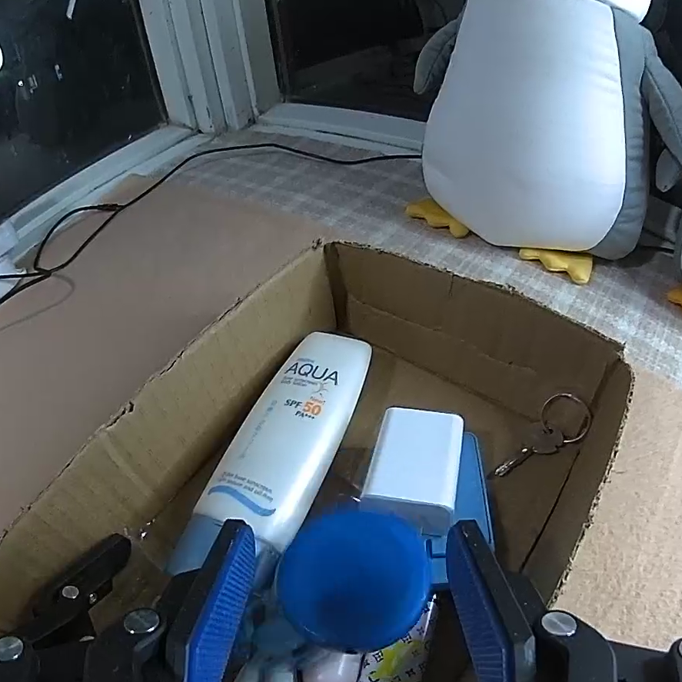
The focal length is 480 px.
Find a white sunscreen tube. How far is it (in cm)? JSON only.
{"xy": [290, 440], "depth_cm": 20.1}
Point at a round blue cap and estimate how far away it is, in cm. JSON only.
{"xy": [355, 587], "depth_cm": 10.6}
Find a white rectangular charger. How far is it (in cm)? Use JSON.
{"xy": [417, 456], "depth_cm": 18.5}
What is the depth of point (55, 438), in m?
0.26
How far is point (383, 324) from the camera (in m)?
0.26
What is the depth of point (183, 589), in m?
0.09
